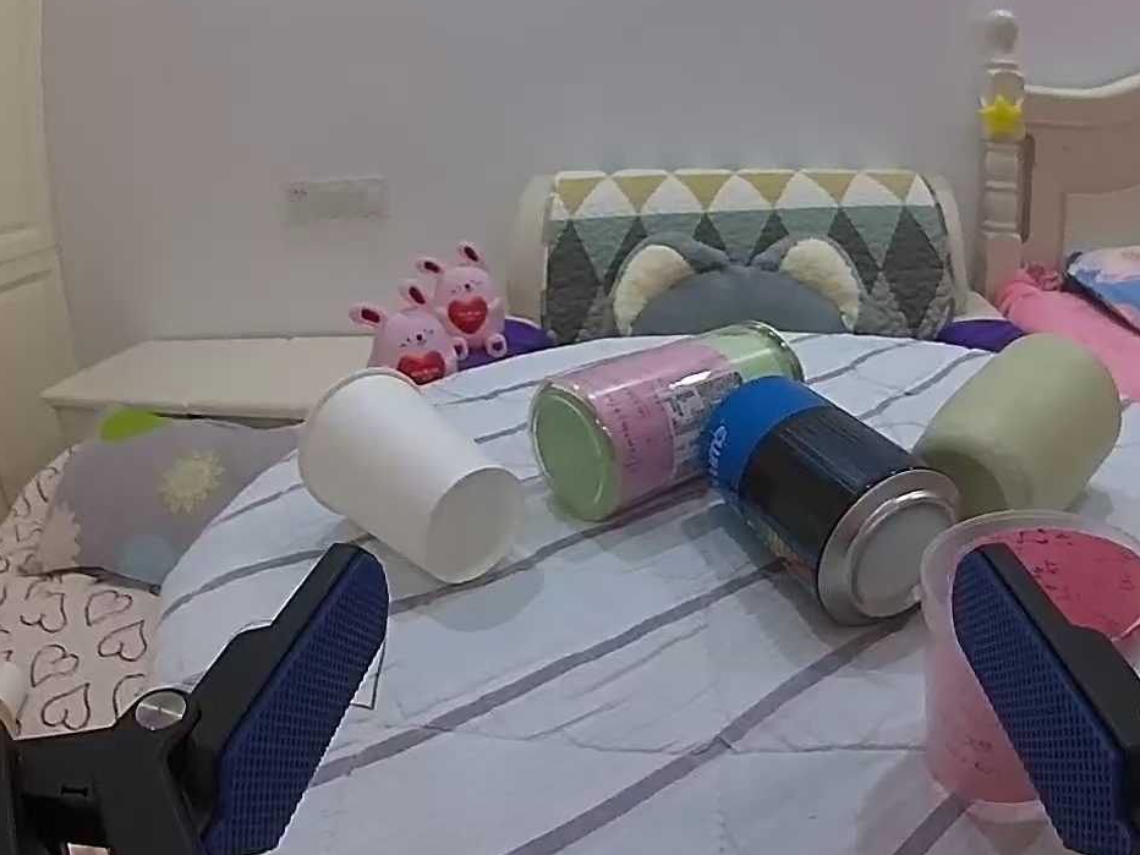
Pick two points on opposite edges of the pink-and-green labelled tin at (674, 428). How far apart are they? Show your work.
Real span ≈ 6.6 cm
Edges: (647, 348), (692, 481)
Span in the image = sqrt((692 - 647)^2 + (481 - 348)^2) = 140 px
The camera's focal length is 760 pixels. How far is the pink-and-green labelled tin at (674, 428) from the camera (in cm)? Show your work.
Depth = focal length * real span / span in the image = 760 * 6.6 / 140 = 35.8 cm
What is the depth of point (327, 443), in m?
0.29
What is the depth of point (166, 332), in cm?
155.3
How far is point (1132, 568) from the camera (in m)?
0.17
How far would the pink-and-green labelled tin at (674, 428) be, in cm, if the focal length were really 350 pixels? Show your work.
Depth = focal length * real span / span in the image = 350 * 6.6 / 140 = 16.5 cm
